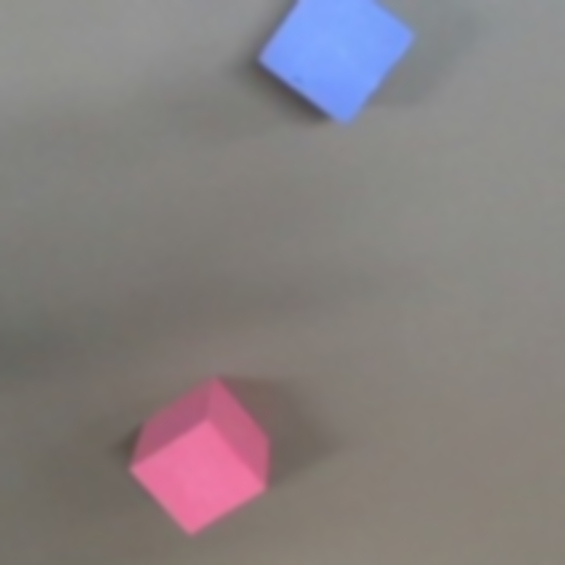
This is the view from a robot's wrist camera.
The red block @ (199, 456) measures 7.7 cm across.
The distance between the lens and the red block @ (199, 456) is 54.4 cm.
